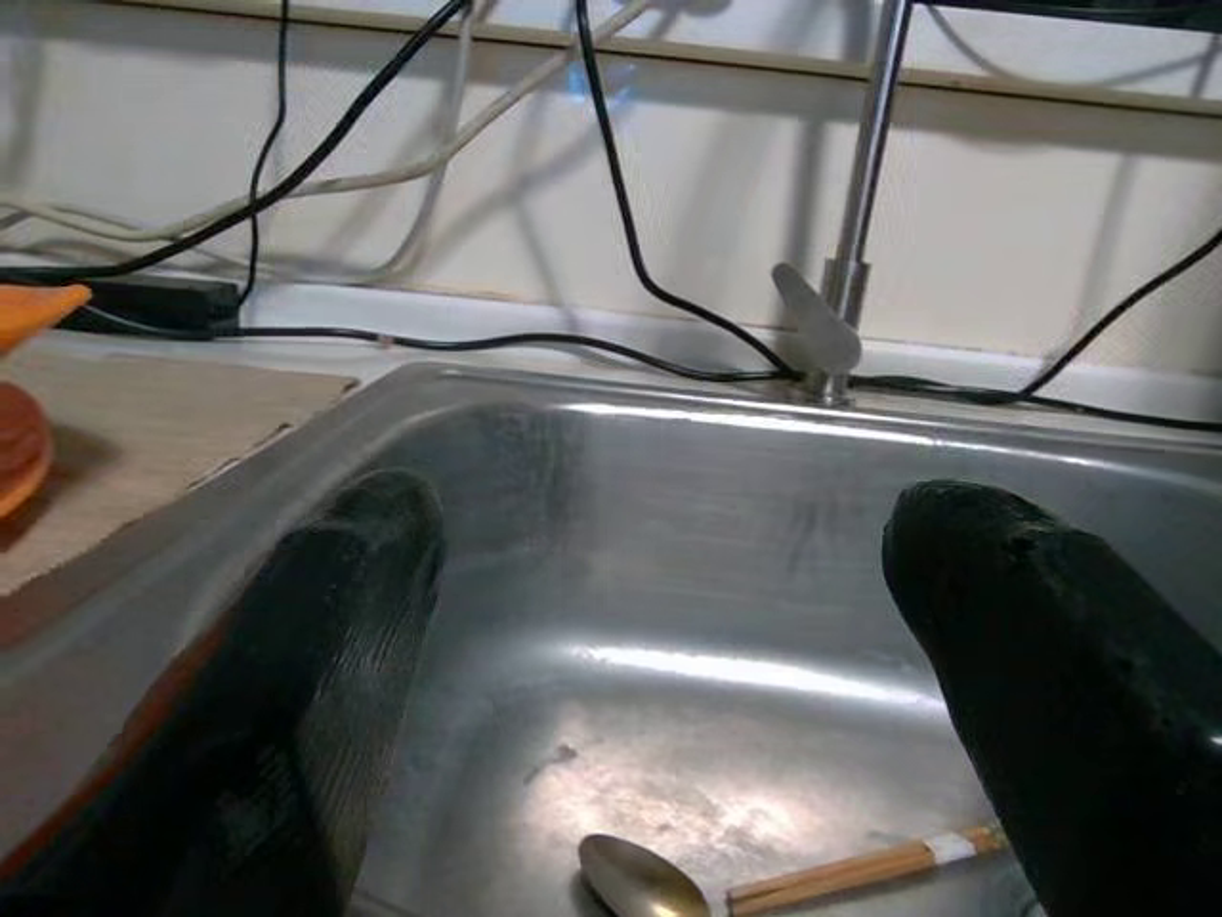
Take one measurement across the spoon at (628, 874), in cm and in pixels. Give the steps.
Real size ~ 4.9 cm
Opposite edges: (581, 874), (688, 874)
Size in pixels = 688 - 581 = 107 px
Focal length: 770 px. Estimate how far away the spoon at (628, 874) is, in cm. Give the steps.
Depth = focal length * real size / size in pixels = 770 * 4.9 / 107 = 35.3 cm
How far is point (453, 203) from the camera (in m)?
0.530
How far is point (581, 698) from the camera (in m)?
0.464
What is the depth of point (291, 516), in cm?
26.0
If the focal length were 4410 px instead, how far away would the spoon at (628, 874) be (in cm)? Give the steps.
Depth = focal length * real size / size in pixels = 4410 * 4.9 / 107 = 202.0 cm
